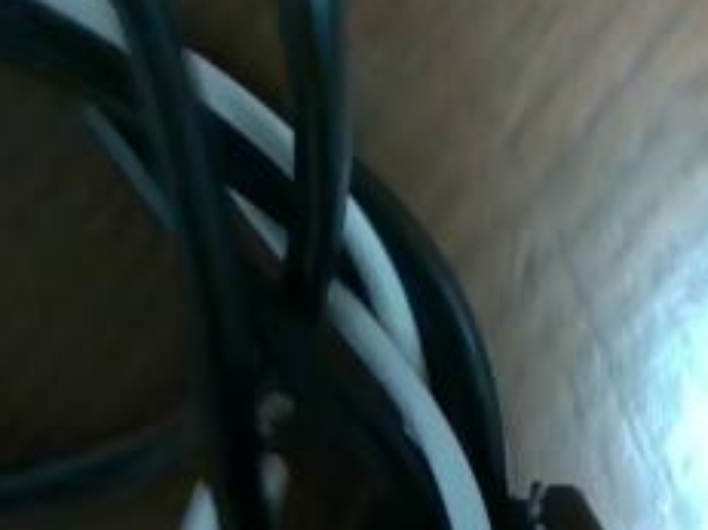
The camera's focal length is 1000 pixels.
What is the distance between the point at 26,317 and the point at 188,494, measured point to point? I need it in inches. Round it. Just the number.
1

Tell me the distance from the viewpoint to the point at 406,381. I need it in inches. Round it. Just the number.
3

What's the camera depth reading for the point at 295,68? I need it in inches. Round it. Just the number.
3

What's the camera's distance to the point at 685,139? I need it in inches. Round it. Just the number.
4

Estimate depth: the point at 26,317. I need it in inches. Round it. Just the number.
4

